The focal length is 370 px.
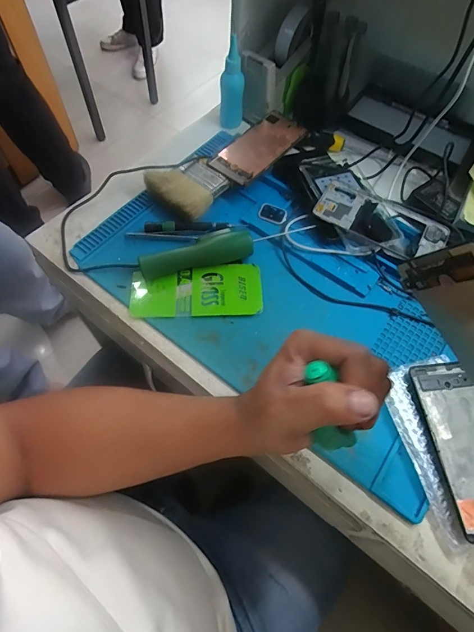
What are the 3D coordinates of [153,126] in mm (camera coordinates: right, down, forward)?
(-399, -900, 1736)

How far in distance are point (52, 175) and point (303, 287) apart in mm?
1362

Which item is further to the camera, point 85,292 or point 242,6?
point 242,6

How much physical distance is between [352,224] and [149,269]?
25.6 cm

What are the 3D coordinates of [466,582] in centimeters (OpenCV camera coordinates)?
(19.9, 23.1, 31.7)

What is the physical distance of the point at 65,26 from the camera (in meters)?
1.044

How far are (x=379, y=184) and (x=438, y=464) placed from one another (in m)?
0.387

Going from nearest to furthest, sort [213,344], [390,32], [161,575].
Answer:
[161,575] → [213,344] → [390,32]

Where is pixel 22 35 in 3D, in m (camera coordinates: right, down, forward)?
(-0.600, -0.785, 1.020)

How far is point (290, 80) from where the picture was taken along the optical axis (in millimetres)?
549

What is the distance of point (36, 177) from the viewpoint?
4.693 feet

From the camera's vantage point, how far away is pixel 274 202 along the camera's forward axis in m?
0.506

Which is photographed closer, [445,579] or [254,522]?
[445,579]

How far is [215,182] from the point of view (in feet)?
1.599

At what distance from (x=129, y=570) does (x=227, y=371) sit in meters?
0.195

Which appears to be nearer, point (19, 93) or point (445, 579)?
point (445, 579)

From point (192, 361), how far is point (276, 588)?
29.8 centimetres

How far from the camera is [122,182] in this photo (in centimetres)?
49.4

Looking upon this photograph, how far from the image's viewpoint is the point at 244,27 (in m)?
0.520

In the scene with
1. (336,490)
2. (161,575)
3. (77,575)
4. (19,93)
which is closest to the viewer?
(77,575)

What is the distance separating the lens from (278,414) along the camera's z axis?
0.764 ft

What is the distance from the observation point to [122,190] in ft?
1.615

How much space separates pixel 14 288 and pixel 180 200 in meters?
0.558
